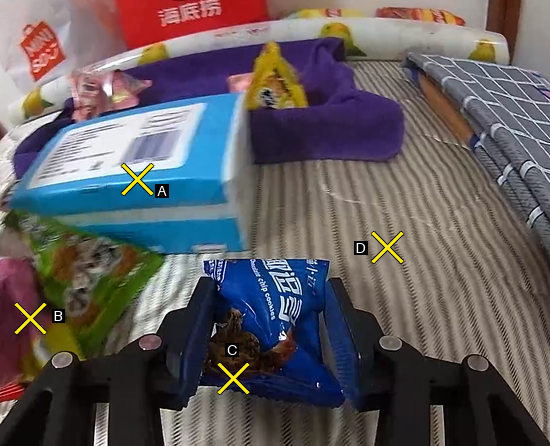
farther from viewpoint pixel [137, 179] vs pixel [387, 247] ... Pixel [387, 247].
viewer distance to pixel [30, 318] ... 97 mm.
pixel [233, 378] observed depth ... 97 mm.
